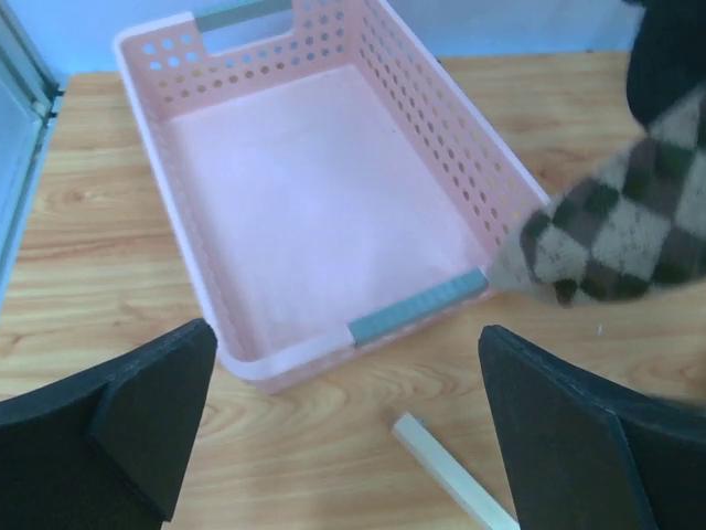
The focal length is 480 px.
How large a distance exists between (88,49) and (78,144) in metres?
0.115

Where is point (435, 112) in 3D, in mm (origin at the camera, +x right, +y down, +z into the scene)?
(62, -116, 364)

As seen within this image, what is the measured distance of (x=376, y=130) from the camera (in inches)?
16.58

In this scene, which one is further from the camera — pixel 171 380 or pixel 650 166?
pixel 650 166

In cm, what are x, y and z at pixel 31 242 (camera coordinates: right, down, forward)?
(-24.8, -1.7, 35.9)

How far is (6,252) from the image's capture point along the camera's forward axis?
380 mm

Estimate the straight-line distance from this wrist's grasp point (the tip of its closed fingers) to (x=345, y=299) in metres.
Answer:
0.192

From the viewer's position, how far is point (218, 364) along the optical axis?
316mm

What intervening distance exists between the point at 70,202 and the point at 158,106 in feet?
0.354

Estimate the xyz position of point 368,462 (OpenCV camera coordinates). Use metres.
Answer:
(0.010, 0.120, 0.290)

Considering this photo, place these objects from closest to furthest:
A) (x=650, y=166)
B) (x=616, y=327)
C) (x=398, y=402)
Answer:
(x=650, y=166) → (x=398, y=402) → (x=616, y=327)

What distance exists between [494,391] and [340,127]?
33.3 cm

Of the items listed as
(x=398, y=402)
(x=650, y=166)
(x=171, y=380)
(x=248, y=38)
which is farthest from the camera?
(x=248, y=38)

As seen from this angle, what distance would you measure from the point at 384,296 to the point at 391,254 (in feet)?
0.116

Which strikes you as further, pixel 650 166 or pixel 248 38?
pixel 248 38

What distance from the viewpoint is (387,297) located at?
1.126 feet

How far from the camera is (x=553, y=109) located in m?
0.443

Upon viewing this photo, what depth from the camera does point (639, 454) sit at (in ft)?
0.224

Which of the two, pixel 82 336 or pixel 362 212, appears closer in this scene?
pixel 82 336

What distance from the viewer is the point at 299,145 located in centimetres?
41.0

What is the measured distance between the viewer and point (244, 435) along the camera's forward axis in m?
0.295

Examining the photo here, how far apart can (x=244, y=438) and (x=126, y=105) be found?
1.056 feet

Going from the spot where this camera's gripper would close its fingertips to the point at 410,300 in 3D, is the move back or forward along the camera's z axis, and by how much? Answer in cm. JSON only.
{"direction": "forward", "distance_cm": 10.4}

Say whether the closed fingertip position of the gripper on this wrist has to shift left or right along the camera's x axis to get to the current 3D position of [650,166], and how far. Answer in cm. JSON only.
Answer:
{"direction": "right", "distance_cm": 9.7}

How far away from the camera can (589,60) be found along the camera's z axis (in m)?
0.481

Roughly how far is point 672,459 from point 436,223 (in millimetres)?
320

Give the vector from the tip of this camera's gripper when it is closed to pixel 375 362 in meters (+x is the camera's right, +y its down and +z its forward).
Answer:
(0.019, 0.046, 0.172)
